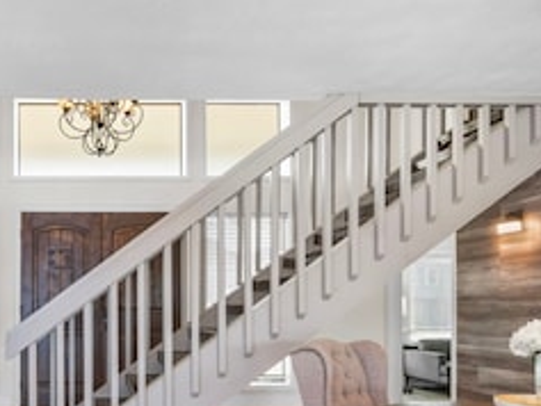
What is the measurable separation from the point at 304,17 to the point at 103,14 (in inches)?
32.4

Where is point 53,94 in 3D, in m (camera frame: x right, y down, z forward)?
(-1.18, -0.59, 2.95)

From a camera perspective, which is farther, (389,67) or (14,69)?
(389,67)

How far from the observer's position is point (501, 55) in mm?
3213

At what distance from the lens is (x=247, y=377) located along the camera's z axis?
3.04m

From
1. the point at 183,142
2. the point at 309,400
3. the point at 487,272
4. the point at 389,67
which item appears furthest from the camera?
the point at 183,142

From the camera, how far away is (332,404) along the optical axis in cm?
237

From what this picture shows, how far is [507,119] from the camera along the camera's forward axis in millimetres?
3906

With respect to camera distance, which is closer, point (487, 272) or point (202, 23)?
point (202, 23)

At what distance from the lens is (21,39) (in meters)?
2.38

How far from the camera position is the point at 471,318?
16.2 feet

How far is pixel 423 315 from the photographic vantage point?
9.56 metres

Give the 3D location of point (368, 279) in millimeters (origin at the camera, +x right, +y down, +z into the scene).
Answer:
(505, 460, 3410)

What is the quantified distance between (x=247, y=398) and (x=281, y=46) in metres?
3.90

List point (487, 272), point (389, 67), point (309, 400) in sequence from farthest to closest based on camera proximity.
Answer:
point (487, 272)
point (389, 67)
point (309, 400)

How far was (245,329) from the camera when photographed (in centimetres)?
305

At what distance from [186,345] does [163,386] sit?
0.69 m

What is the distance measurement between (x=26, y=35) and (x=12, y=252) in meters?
3.38

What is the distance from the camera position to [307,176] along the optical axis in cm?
575

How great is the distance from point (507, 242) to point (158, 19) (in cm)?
331

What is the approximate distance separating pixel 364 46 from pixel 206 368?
1730 millimetres

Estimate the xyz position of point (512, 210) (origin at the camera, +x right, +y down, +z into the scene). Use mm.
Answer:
(1620, 124, 4712)
